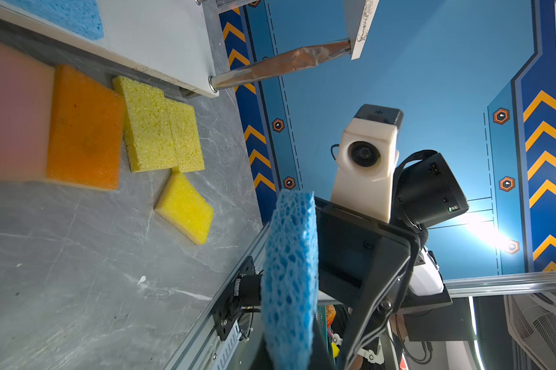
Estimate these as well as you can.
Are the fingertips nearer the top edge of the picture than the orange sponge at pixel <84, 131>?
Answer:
No.
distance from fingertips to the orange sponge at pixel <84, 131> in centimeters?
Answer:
27.4 cm.
